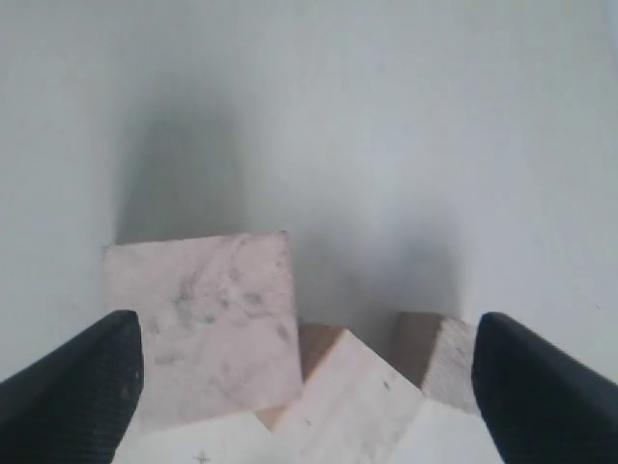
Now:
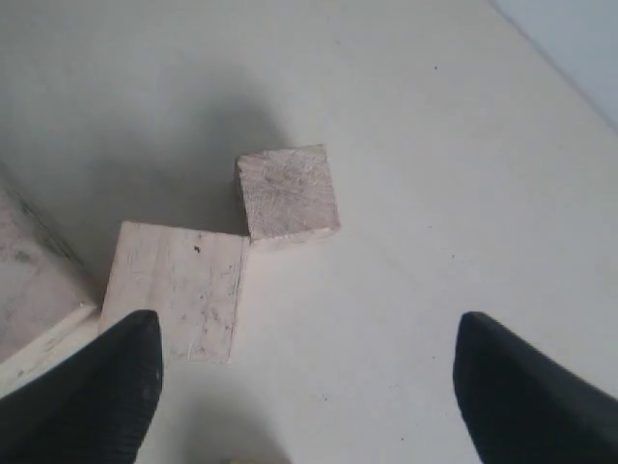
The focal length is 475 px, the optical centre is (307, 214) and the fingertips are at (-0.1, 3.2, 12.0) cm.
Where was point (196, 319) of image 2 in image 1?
[356, 447]
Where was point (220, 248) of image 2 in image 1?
[402, 395]
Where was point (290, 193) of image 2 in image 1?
[467, 370]
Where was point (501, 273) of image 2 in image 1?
out of view
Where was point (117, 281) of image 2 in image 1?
[318, 378]
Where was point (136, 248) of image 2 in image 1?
[343, 358]
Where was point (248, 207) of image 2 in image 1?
[432, 365]
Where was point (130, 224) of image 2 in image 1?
[349, 334]
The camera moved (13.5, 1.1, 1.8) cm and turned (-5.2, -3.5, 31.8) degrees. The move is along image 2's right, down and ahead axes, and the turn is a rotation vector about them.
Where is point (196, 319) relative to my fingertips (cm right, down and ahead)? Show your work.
Match in image 1: (356, 447)
Lens distortion: small
With the camera's turn undone = (356, 447) rotated by (5.2, 3.5, -31.8) degrees = (484, 334)
Shift in x = 484 - 196 = 288 px
Pixels from centre = 484 - 307 = 177 px
Depth = (focal length × move right - pixels from centre × move ahead) / shift = (475 × 13.5 - 177 × 1.8) / 288 = (6412.5 - 318.6) / 288 = 6093.9 / 288 = 21.2 cm
Right of the camera = (x - centre x) × depth / focal length = (196 - 307) × 21.2 / 475 = -5.0 cm
Down from the camera = (y - centre y) × depth / focal length = (319 - 214) × 21.2 / 475 = 4.7 cm
Offset = (right, down, depth) - fingertips = (-5.0, 4.7, 21.2) - (-0.1, 3.2, 12.0) = (-4.9, 1.5, 9.2) cm
If I closed now, would that point be between the fingertips? no
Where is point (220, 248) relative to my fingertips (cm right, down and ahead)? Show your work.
Match in image 1: (402, 395)
Lens distortion: small
With the camera's turn undone = (402, 395) rotated by (5.2, 3.5, -31.8) degrees = (498, 269)
Shift in x = 498 - 220 = 278 px
Pixels from centre = 498 - 307 = 191 px
Depth = (focal length × move right - pixels from centre × move ahead) / shift = (475 × 13.5 - 191 × 1.8) / 278 = (6412.5 - 343.8) / 278 = 6068.7 / 278 = 21.8 cm
Right of the camera = (x - centre x) × depth / focal length = (220 - 307) × 21.8 / 475 = -4.0 cm
Down from the camera = (y - centre y) × depth / focal length = (248 - 214) × 21.8 / 475 = 1.6 cm
Offset = (right, down, depth) - fingertips = (-4.0, 1.6, 21.8) - (-0.1, 3.2, 12.0) = (-3.9, -1.6, 9.8) cm
If I closed now, would that point be between the fingertips? no
